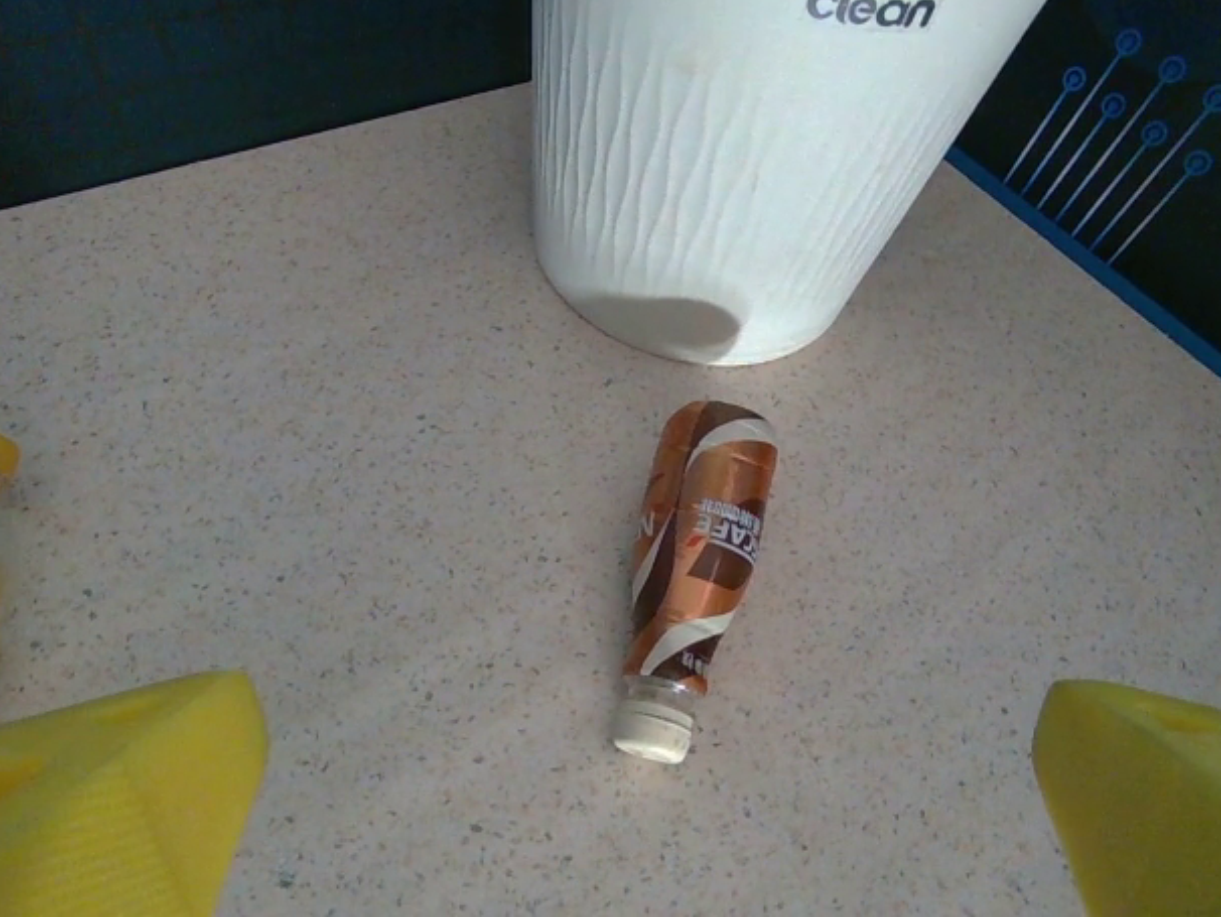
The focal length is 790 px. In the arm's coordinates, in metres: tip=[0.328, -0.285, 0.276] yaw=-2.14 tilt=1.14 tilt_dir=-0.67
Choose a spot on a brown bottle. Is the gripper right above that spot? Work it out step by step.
Brown bottle: pixel (700, 545)
Where the gripper would land: below the picture
Error right in the picture ≈ 0.064 m
Error up in the picture ≈ 0.143 m
Picture right, in the arm's axes = (cos(yaw), sin(yaw)) = (cos(-2.14), sin(-2.14)) = (-0.539, -0.842)
Picture up, in the arm's axes = (-sin(yaw), cos(yaw)) = (0.842, -0.539)
Move = error right × picture right + error up × picture up = 0.064 × (-0.539, -0.842) + 0.143 × (0.842, -0.539) = (0.086, -0.131) m
Goal = tip + move = (0.328, -0.285) + (0.086, -0.131) = (0.414, -0.416) m
Length of the move = √(0.086² + (-0.131)²) = 0.157 m
Lined up (within 0.02 m)? 0.157 ≥ 0.02, so no
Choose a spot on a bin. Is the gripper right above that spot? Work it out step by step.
Bin: pixel (736, 152)
Where the gripper would land: below the picture
Error right in the picture ≈ 0.058 m
Error up in the picture ≈ 0.278 m
Picture right, in the arm's axes = (cos(yaw), sin(yaw)) = (cos(-2.14), sin(-2.14)) = (-0.539, -0.842)
Picture up, in the arm's axes = (-sin(yaw), cos(yaw)) = (0.842, -0.539)
Move = error right × picture right + error up × picture up = 0.058 × (-0.539, -0.842) + 0.278 × (0.842, -0.539) = (0.203, -0.199) m
Goal = tip + move = (0.328, -0.285) + (0.203, -0.199) = (0.531, -0.484) m
Length of the move = √(0.203² + (-0.199)²) = 0.284 m
Lined up (within 0.02 m)? 0.284 ≥ 0.02, so no
